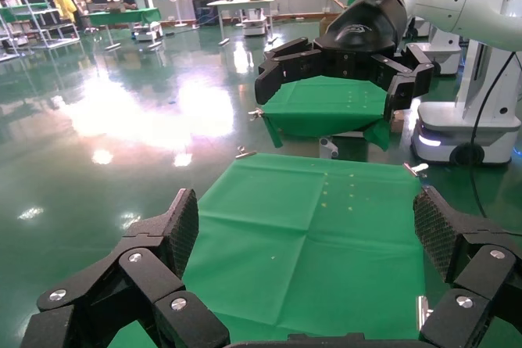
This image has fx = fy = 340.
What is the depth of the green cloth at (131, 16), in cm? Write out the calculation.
True size ≈ 140.2 cm
Edges: (90, 20), (159, 14)
Size in pixels = sqrt((159 - 90)^2 + (20 - 14)^2) = 69 px
Distance = focal length * true size / size in pixels = 340 * 140.2 / 69 = 690.8 cm
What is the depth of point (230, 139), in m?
3.105
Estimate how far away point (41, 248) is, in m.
1.959
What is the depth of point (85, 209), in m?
2.256
